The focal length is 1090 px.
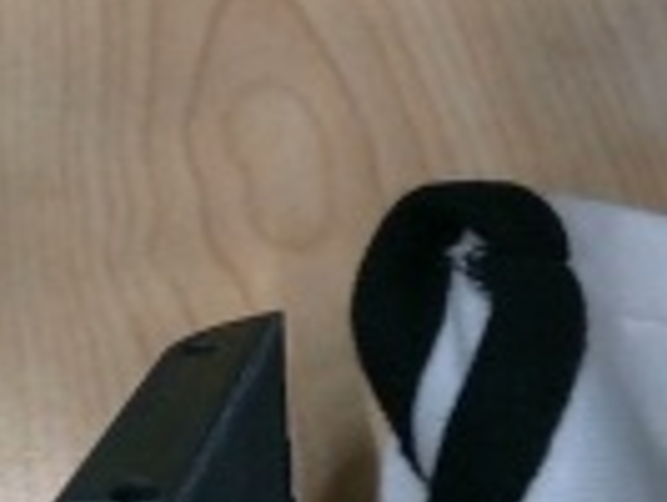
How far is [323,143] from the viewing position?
0.453 feet

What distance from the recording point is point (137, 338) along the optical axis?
125 mm

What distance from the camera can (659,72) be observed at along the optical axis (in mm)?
142

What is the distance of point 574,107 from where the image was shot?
139mm

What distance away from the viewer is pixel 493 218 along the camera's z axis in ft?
0.289

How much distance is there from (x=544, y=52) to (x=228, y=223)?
4.8cm

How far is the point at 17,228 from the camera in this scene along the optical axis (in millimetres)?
134

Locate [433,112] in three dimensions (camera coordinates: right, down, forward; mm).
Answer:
(13, -17, 140)

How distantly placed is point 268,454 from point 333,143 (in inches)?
2.29

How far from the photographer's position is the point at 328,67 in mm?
144

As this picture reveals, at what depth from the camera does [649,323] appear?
0.321 feet

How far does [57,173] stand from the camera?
0.137m

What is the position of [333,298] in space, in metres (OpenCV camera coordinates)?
(0.000, 0.006, 0.127)

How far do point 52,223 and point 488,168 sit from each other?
0.053 meters

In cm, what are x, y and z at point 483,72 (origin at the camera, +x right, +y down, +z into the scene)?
(2.0, -2.3, 14.3)
